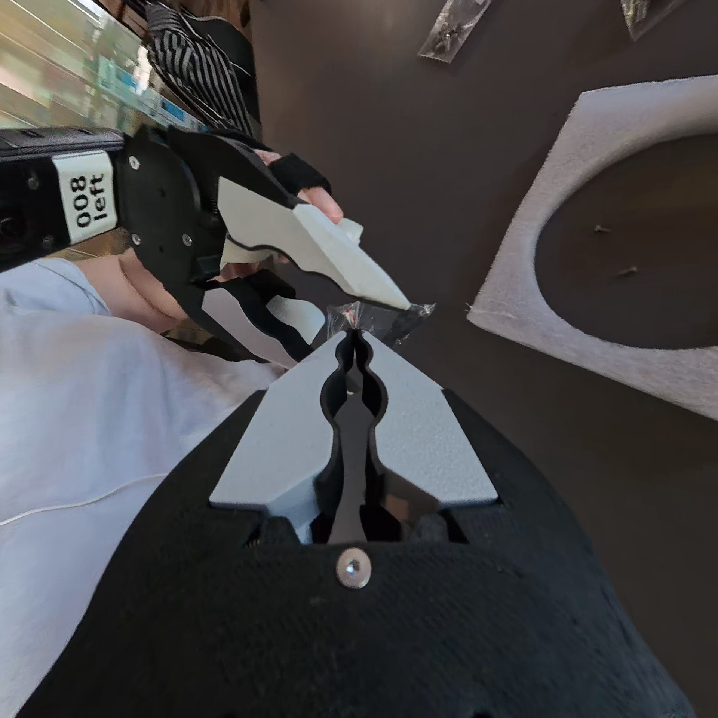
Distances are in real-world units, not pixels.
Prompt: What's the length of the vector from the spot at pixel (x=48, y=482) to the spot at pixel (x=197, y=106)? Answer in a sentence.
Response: distance from the spot at pixel (x=48, y=482) to the spot at pixel (x=197, y=106) is roughly 1957 mm

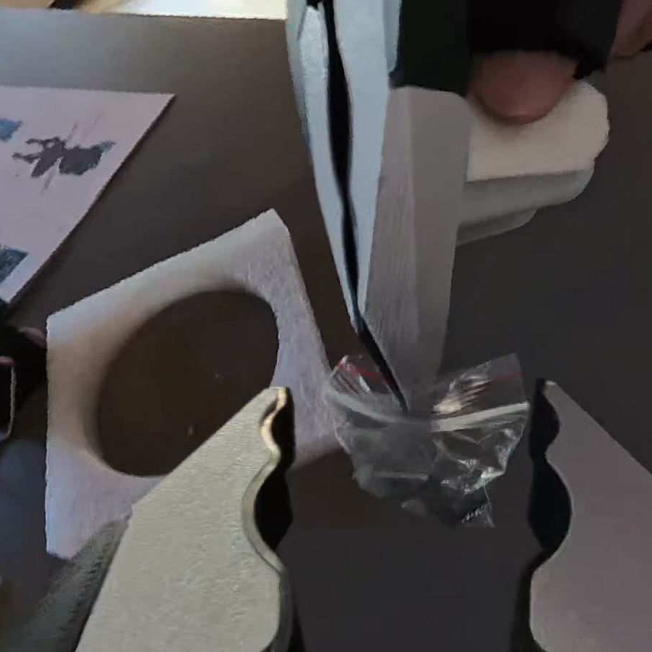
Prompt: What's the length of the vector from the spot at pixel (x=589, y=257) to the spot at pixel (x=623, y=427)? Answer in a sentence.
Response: distance from the spot at pixel (x=589, y=257) to the spot at pixel (x=623, y=427) is roughly 72 mm

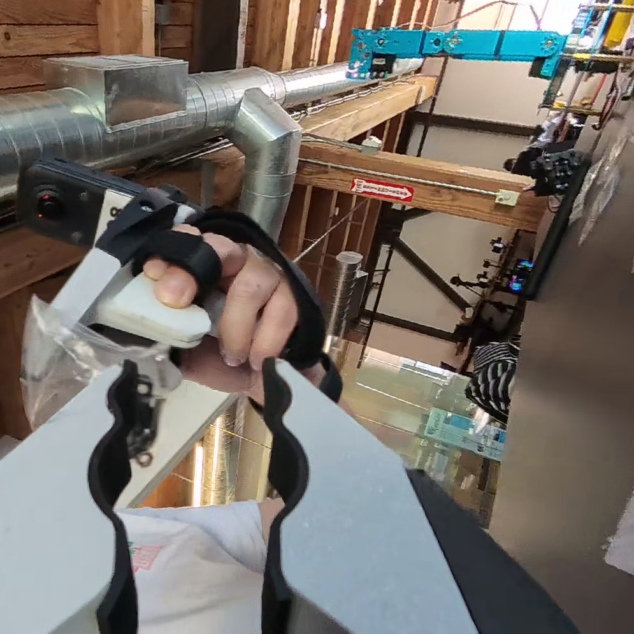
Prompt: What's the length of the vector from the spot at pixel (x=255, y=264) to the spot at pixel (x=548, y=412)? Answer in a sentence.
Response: distance from the spot at pixel (x=255, y=264) to the spot at pixel (x=548, y=412) is roughly 237 mm

